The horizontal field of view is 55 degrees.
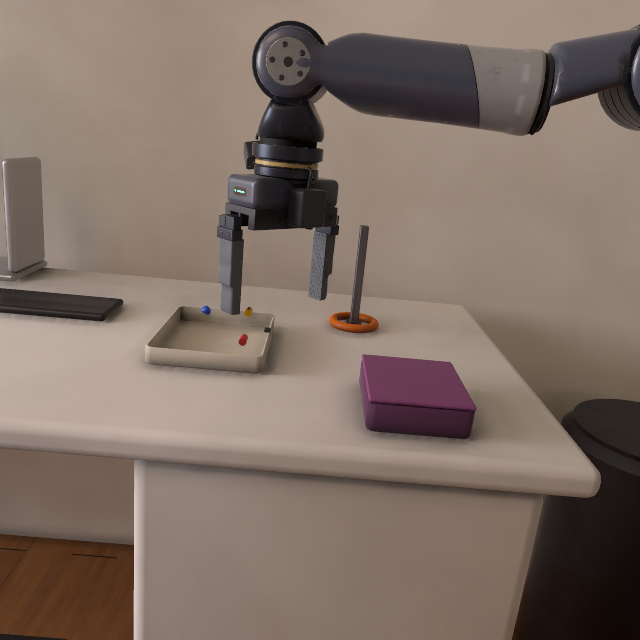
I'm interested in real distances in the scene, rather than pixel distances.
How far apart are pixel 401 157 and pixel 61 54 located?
0.77m

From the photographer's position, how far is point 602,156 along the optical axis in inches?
53.56

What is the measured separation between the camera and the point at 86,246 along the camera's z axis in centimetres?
142.9

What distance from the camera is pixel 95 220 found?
141.1cm

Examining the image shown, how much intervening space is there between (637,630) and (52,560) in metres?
1.39

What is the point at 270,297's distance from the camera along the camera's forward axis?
1.29 m

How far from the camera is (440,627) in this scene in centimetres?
77.9

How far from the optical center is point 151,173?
1.38 meters

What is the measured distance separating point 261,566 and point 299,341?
389 millimetres

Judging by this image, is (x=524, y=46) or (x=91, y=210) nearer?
(x=524, y=46)

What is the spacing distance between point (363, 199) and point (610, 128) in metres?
0.56

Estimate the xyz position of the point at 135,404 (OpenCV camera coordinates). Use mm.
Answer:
(-227, 104, 749)

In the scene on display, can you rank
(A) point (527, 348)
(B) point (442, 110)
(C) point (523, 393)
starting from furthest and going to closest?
(A) point (527, 348)
(C) point (523, 393)
(B) point (442, 110)

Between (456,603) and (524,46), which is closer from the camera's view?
(456,603)

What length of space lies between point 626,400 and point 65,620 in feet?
4.63

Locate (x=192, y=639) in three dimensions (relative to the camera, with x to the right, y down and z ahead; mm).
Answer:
(-165, 414, 788)

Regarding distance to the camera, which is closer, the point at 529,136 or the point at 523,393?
the point at 523,393

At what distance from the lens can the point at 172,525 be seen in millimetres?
738

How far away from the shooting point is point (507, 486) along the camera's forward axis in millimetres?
697

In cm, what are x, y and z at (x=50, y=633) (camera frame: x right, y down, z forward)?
(-60.3, 70.2, 136.0)

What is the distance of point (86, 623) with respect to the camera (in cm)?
139.6

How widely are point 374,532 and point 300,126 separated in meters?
0.48

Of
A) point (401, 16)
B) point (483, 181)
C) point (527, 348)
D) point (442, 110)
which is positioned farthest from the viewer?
point (527, 348)
